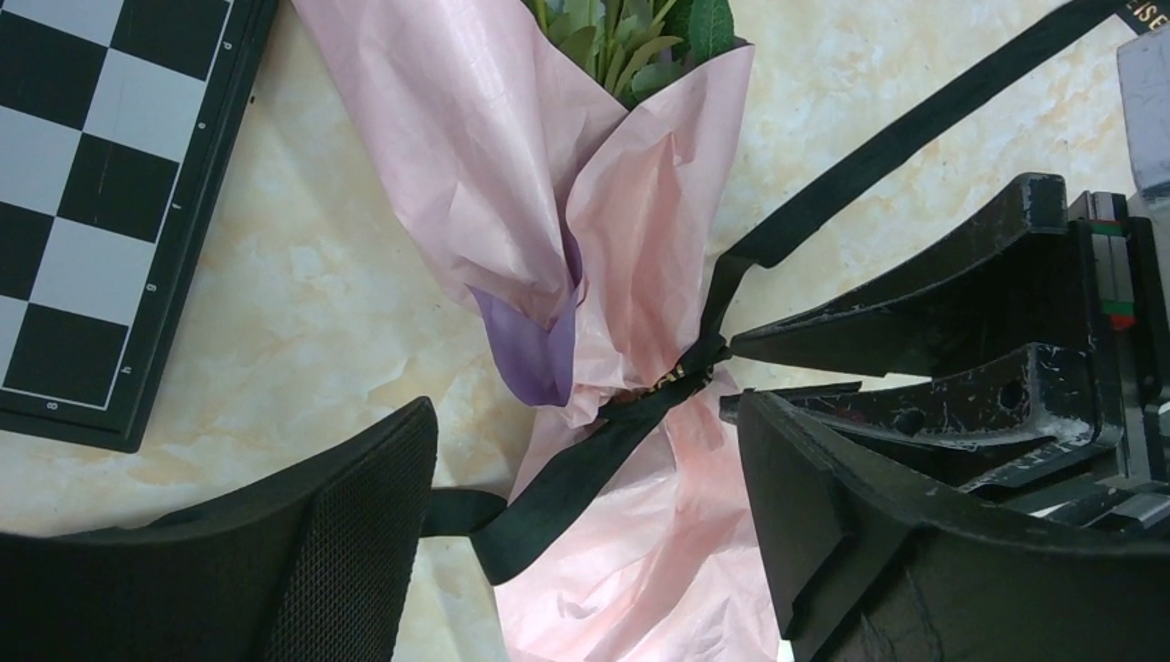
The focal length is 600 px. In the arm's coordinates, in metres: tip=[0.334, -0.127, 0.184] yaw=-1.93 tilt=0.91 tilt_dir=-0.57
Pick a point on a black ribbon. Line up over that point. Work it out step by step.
Black ribbon: pixel (513, 531)
Going straight down, the gripper lands at: (543, 385)
Offset right in the image ≈ -0.008 m
Offset up in the image ≈ -0.059 m
Image right, in the arm's axes = (cos(yaw), sin(yaw)) = (cos(-1.93), sin(-1.93)) = (-0.352, -0.936)
Image up, in the arm's axes = (-sin(yaw), cos(yaw)) = (0.936, -0.352)
Move = offset right · image right + offset up · image up = -0.008 · (-0.352, -0.936) + (-0.059) · (0.936, -0.352) = (-0.052, 0.028) m
Goal = tip + move = (0.334, -0.127) + (-0.052, 0.028) = (0.282, -0.099) m
Length of the move = √((-0.052)² + 0.028²) = 0.059 m
Lined up to begin with (within 0.02 m)? 0.059 ≥ 0.02, so no
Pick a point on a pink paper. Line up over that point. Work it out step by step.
Pink paper: pixel (538, 178)
Going straight down, the gripper lands at: (543, 385)
Offset right in the image ≈ -0.005 m
Offset up in the image ≈ 0.072 m
Image right, in the arm's axes = (cos(yaw), sin(yaw)) = (cos(-1.93), sin(-1.93)) = (-0.352, -0.936)
Image up, in the arm's axes = (-sin(yaw), cos(yaw)) = (0.936, -0.352)
Move = offset right · image right + offset up · image up = -0.005 · (-0.352, -0.936) + 0.072 · (0.936, -0.352) = (0.069, -0.021) m
Goal = tip + move = (0.334, -0.127) + (0.069, -0.021) = (0.403, -0.148) m
Length of the move = √(0.069² + (-0.021)²) = 0.072 m
Lined up to begin with (within 0.02 m)? 0.072 ≥ 0.02, so no
